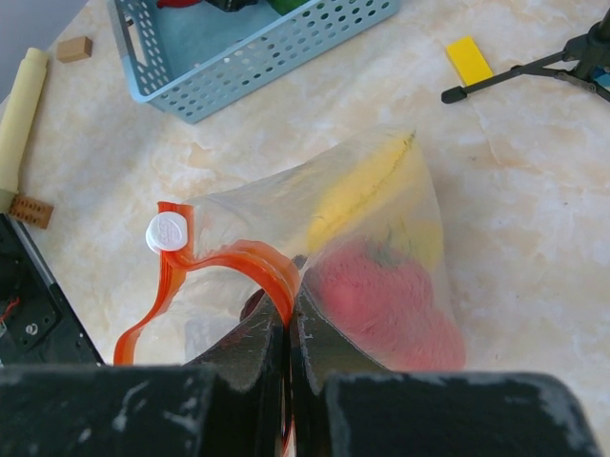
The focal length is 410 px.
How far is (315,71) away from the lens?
1.494ft

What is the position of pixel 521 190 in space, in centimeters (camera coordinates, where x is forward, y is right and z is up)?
(37.1, 19.5, 3.4)

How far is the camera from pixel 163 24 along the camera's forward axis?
527 mm

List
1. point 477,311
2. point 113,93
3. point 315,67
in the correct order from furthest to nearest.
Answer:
1. point 113,93
2. point 315,67
3. point 477,311

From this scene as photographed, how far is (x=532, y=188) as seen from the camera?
1.209 ft

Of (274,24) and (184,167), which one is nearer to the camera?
(274,24)

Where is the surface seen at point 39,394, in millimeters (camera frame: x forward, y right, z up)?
(31, -21, -13)

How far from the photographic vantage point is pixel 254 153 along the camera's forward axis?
18.12 inches

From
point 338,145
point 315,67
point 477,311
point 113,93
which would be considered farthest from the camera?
point 113,93

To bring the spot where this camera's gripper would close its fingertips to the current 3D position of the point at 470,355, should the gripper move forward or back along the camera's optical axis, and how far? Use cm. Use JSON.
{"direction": "forward", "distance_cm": 21.0}

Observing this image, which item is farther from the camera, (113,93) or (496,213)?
(113,93)

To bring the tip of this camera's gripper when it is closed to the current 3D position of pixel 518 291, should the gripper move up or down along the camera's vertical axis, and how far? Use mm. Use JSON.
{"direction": "down", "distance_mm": 33}

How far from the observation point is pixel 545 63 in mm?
342

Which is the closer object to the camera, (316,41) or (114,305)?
(316,41)

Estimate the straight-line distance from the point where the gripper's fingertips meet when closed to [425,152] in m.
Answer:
0.298

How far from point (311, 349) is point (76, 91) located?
61.1 cm

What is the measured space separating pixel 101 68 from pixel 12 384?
0.626 metres

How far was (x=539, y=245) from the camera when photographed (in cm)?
35.9

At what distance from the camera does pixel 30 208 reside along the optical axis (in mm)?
536

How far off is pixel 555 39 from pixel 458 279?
24.3 cm

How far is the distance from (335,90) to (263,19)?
0.133m

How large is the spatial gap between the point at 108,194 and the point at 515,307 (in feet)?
1.540

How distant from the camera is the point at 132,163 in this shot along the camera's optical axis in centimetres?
50.9

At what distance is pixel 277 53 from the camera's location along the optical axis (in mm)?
426

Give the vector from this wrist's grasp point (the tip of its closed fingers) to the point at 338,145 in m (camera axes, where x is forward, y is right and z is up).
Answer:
(0.278, 0.041, 0.107)

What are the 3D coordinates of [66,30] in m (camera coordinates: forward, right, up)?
(0.591, -0.347, 0.288)

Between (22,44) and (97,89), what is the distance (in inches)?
7.98
